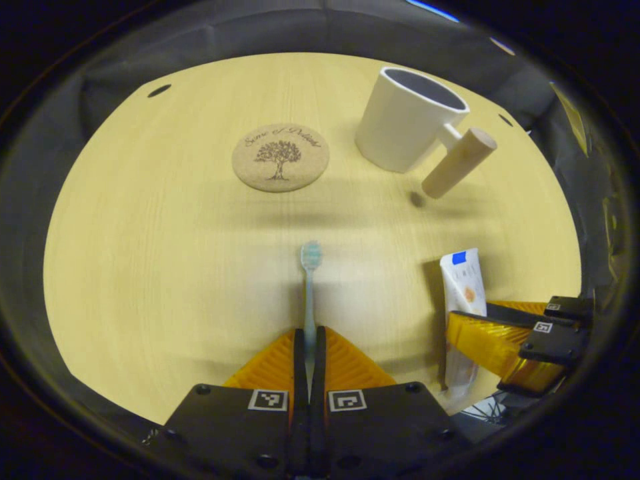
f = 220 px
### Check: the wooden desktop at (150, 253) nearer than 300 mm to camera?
yep

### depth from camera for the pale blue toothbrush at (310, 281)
165 mm

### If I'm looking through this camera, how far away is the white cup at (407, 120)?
142 mm

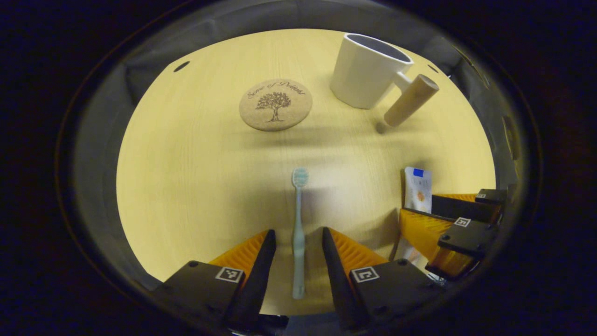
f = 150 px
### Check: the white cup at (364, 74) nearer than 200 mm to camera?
yep

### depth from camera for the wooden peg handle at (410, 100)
103 mm

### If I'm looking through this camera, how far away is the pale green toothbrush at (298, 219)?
155 mm

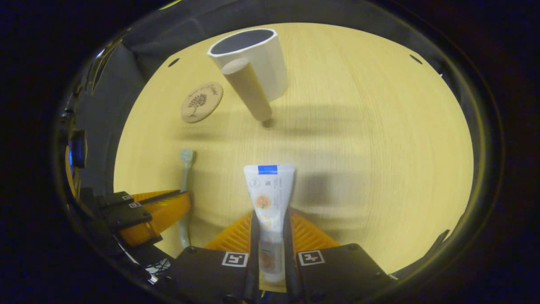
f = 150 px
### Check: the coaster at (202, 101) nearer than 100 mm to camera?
nope

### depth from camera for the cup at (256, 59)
110 mm

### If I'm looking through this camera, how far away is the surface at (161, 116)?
236 mm

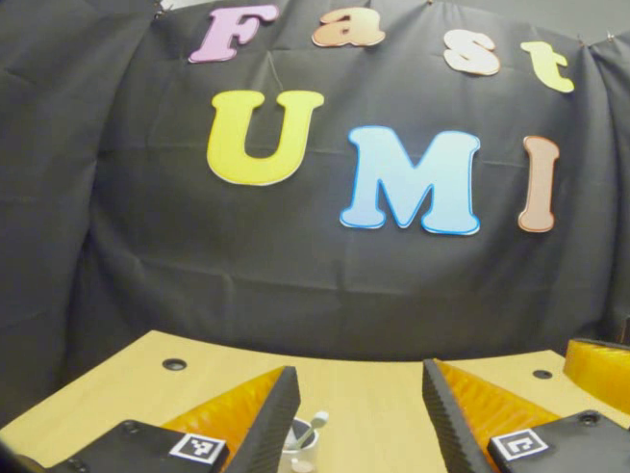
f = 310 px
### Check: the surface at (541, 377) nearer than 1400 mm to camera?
yep

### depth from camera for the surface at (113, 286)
966 mm

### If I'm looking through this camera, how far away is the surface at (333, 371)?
747 mm

